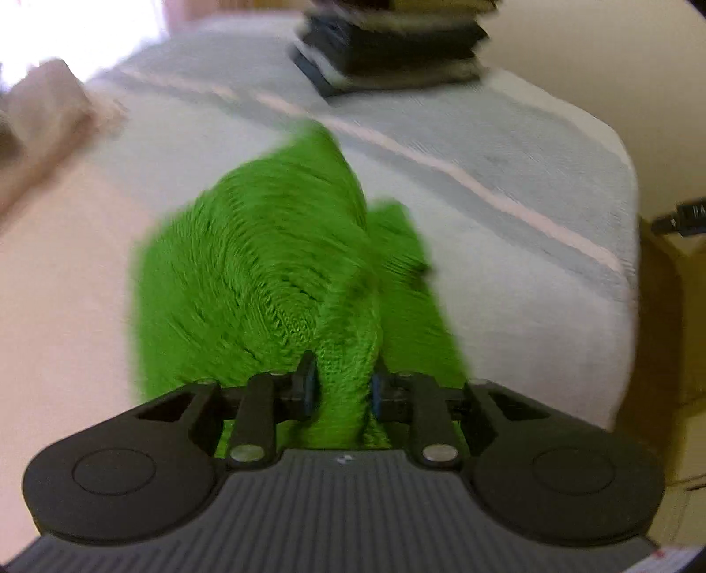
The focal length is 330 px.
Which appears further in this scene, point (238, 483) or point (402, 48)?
point (402, 48)

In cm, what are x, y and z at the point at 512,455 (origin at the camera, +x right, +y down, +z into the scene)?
(3.4, 3.5, 5.9)

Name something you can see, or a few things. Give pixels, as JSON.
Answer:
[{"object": "bright green knitted sweater", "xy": [264, 251]}, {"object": "pale pink cloth", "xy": [39, 119]}]

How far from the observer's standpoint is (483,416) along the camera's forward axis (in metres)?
0.079

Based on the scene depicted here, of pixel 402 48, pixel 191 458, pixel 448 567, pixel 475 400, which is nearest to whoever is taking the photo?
pixel 448 567

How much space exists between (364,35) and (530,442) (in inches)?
22.12

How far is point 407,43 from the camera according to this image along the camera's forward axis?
17.53 inches

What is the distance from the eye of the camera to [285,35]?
68.6 centimetres

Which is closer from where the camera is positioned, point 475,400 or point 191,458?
point 191,458

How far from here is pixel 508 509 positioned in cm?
4.4

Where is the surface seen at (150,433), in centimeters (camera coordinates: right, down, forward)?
(-4.7, 3.3, 6.2)

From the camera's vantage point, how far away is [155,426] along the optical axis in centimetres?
6.5

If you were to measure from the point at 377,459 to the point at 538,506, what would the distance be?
0.114ft

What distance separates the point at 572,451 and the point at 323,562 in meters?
0.056

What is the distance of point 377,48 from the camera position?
436 millimetres

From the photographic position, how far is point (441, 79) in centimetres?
48.8

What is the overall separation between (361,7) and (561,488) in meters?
0.588

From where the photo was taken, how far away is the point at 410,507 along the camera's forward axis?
0.049 m
